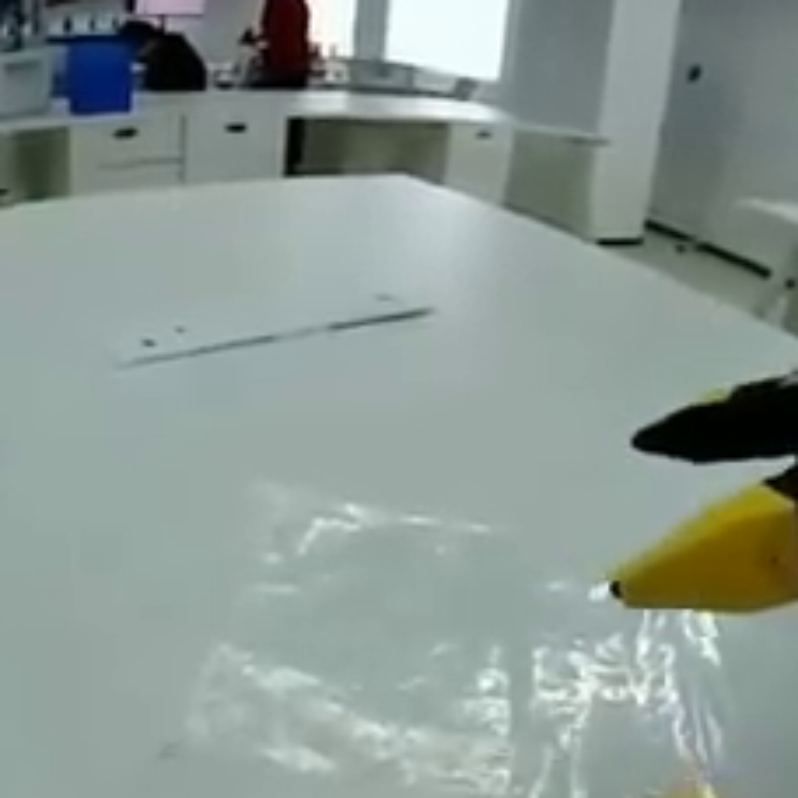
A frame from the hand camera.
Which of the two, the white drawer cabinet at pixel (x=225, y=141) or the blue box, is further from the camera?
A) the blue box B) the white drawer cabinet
B
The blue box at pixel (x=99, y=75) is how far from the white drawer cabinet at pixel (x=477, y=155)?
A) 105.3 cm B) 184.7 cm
B
